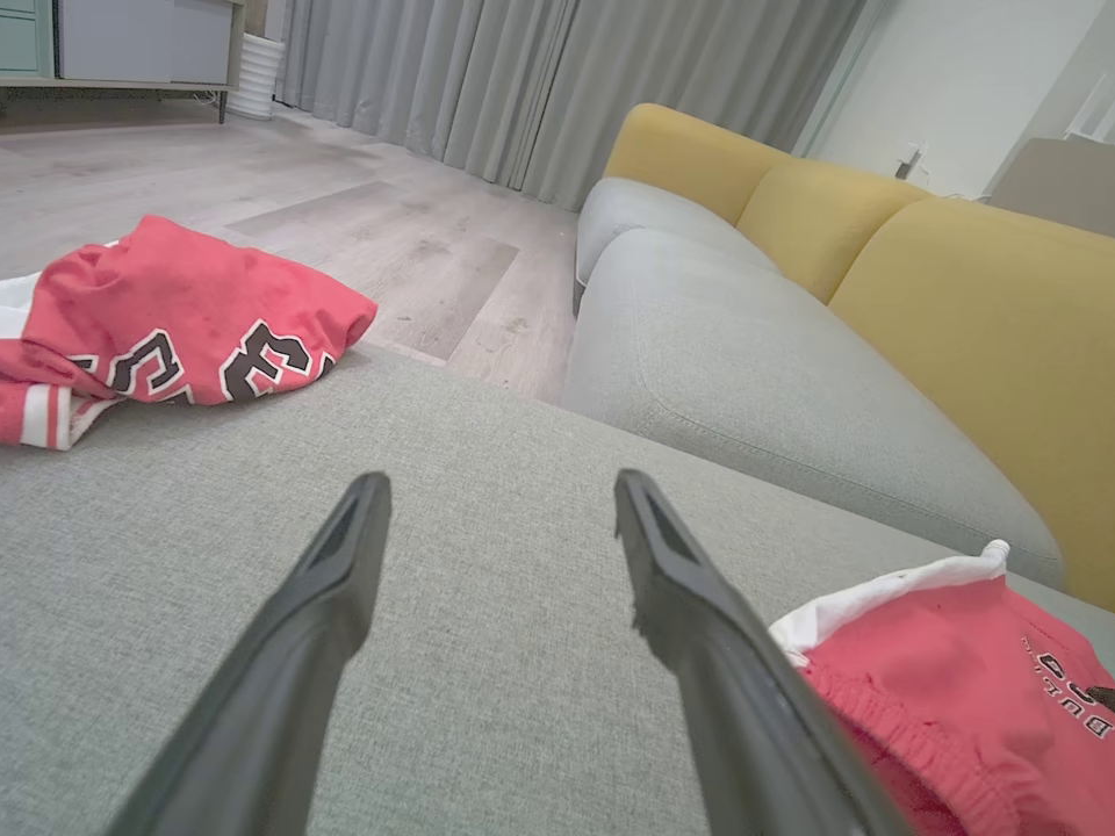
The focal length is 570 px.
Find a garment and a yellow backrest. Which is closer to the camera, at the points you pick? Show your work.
Garment: pixel (181, 317), depth ≈ 27.5 cm
Yellow backrest: pixel (1064, 334), depth ≈ 78.4 cm
Comparison: 27.5 < 78.4
Answer: garment
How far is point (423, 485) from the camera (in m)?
0.289
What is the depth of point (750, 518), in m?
0.364
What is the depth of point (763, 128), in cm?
316.0
